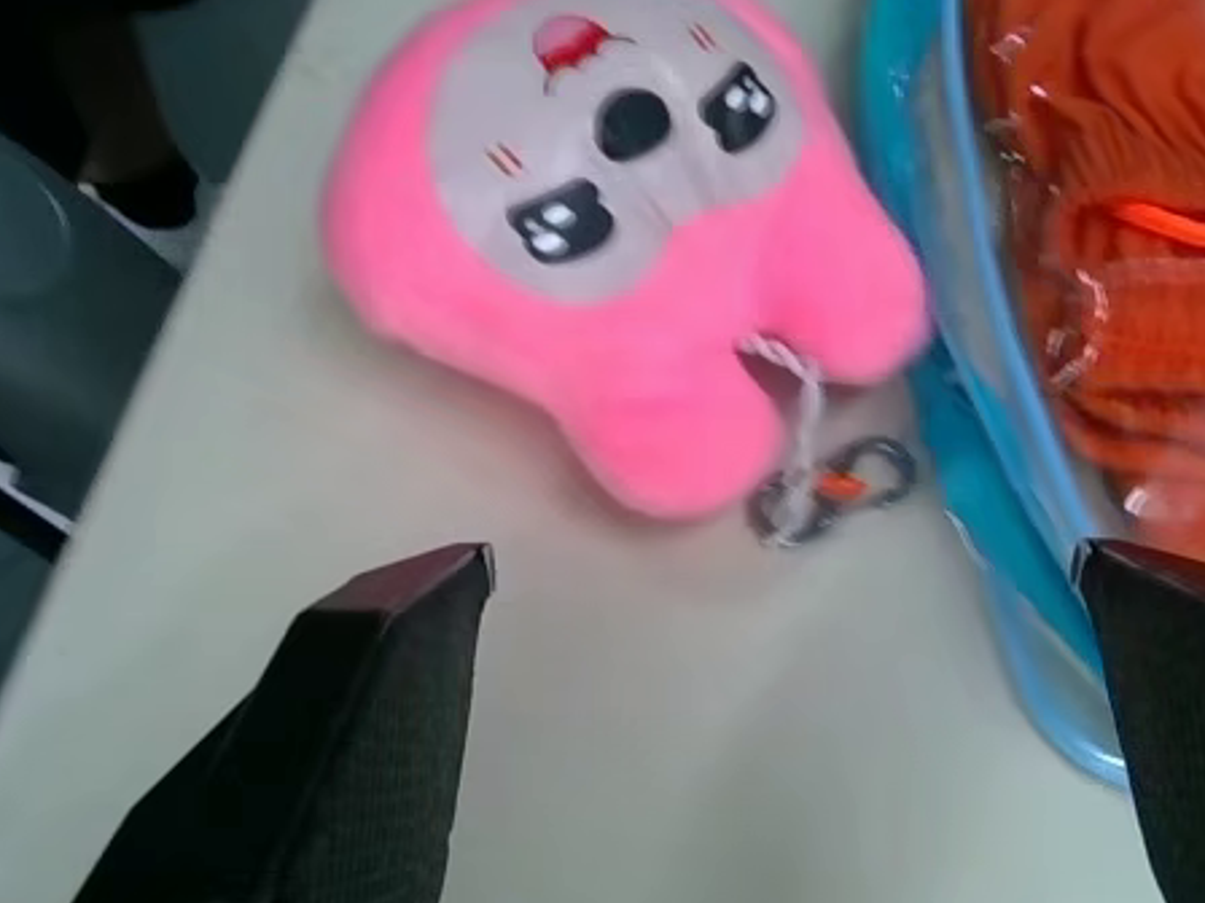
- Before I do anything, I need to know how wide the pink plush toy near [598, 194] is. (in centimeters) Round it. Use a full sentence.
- A gripper closing on the pink plush toy near [598, 194] needs an opening of about 8 centimeters.
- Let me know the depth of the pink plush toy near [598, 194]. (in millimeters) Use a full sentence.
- From the lens, the pink plush toy near [598, 194] is about 171 millimeters away.
